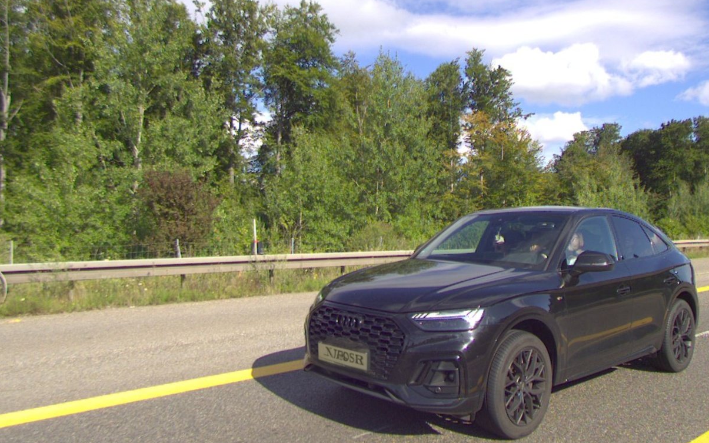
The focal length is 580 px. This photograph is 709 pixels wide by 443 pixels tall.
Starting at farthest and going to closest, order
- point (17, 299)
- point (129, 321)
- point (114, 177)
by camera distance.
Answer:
1. point (114, 177)
2. point (17, 299)
3. point (129, 321)

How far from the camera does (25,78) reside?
189 feet

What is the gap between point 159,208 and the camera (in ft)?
64.3

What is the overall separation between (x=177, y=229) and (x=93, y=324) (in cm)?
1072

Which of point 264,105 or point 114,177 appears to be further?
point 264,105

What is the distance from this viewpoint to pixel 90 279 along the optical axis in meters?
10.7

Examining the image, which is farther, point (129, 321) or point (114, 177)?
point (114, 177)

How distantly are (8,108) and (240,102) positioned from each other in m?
19.8

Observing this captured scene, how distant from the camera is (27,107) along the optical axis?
50060 mm

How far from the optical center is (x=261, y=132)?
6681 cm

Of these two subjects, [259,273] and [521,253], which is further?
[259,273]

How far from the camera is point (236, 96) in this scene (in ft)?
194

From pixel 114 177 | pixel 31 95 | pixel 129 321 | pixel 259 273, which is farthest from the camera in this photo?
pixel 31 95

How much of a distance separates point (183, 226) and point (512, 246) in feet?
49.8

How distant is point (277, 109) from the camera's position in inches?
2339

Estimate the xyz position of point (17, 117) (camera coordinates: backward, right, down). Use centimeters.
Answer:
(-4970, -2861, -848)

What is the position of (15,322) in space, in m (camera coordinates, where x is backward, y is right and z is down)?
(-8.18, -4.74, 1.35)

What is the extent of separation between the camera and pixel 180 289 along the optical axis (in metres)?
10.9

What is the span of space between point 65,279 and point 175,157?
13836 millimetres

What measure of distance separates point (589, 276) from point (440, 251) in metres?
1.55

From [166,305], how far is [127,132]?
572 inches

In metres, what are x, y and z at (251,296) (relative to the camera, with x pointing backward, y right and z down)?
(-10.97, -1.93, 1.35)

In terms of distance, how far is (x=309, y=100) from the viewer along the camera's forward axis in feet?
199
